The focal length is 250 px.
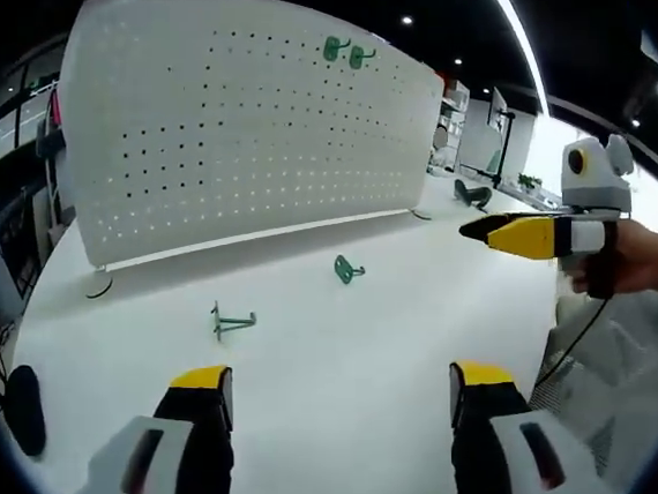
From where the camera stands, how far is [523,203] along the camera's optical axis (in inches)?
53.98

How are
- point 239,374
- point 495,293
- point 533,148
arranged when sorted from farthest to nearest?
point 533,148 → point 495,293 → point 239,374

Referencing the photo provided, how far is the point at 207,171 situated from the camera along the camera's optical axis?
0.29 m

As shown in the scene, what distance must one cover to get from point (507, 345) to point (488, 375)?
219mm

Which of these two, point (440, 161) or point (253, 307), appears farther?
point (440, 161)

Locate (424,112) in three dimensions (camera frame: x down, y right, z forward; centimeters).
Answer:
(-31.3, 21.7, 47.3)

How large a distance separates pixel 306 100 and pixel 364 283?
0.28 m

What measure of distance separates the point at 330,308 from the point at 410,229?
316 millimetres

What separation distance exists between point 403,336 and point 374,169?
1.126 ft

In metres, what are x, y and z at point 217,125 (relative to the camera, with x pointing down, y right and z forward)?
(-0.158, -0.145, 0.264)

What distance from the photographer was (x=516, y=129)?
367.6cm

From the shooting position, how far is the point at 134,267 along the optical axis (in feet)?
0.87

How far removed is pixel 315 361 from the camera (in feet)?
0.65

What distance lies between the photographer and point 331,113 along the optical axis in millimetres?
354

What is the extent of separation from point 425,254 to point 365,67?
1.150ft

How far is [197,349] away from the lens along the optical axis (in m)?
0.19

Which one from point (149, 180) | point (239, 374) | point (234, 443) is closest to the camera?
point (234, 443)

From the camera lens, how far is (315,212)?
17.14 inches

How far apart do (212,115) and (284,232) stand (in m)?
0.23

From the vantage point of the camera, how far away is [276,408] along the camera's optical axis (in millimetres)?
154

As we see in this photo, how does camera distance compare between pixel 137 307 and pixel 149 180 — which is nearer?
pixel 137 307

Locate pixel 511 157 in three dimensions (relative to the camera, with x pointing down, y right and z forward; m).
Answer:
(-1.976, 3.917, 3.919)

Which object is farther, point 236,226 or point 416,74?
point 416,74
